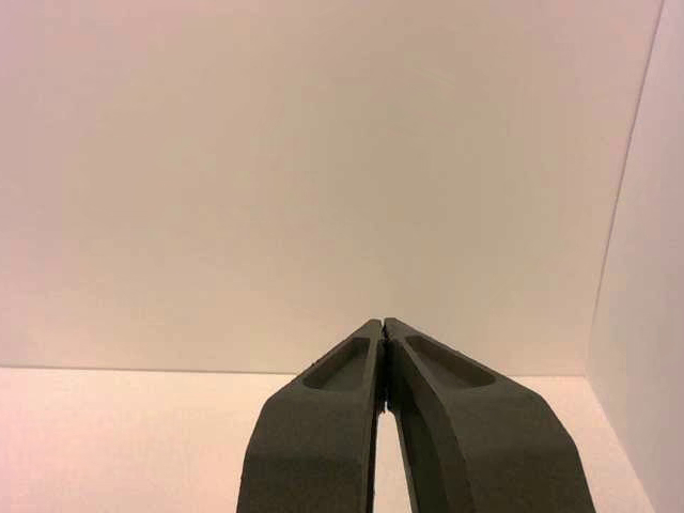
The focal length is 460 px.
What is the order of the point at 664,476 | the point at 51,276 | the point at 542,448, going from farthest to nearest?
the point at 51,276 > the point at 664,476 > the point at 542,448

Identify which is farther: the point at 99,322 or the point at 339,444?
the point at 99,322

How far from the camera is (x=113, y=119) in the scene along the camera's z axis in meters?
0.470

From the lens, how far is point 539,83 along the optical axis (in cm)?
44.1

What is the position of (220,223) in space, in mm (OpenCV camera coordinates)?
(-133, -36, 507)

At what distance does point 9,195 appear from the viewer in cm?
51.1

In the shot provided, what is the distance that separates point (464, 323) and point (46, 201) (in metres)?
0.496

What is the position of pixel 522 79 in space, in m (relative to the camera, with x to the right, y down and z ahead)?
(0.177, -0.174, 0.439)

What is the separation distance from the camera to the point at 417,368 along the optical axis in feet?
0.318

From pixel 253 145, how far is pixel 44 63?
0.218 metres

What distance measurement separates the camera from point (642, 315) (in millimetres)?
445

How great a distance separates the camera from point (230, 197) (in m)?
0.494

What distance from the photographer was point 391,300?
20.99 inches

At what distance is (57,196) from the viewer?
1.665 feet

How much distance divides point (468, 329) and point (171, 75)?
425mm

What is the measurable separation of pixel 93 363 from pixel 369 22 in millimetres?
530

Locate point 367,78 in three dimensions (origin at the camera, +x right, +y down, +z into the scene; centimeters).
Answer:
(2.5, -17.4, 44.4)

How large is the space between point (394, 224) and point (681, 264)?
270mm

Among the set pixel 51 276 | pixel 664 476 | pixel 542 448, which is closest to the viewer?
pixel 542 448

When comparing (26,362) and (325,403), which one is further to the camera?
(26,362)

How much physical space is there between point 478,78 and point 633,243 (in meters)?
0.233

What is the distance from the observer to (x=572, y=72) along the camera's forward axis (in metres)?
0.436

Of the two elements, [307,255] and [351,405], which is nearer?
[351,405]
